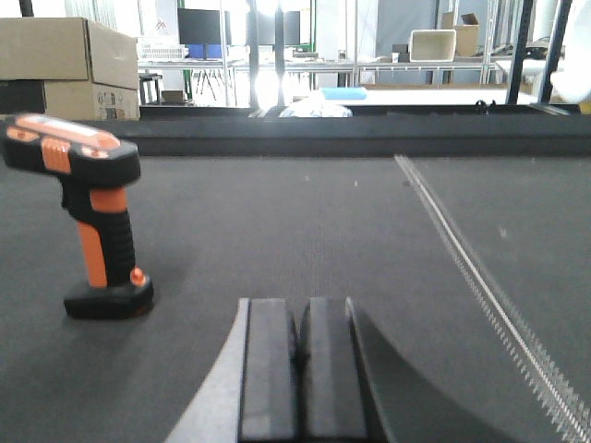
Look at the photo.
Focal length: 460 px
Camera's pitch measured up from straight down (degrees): 68
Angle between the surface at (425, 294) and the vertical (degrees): 90
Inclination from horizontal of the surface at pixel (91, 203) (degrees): 85
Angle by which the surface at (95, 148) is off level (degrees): 28
